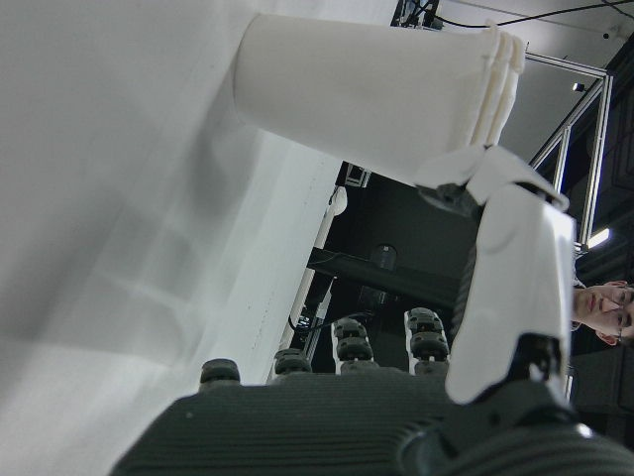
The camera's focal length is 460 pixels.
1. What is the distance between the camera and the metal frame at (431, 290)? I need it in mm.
around 705 mm
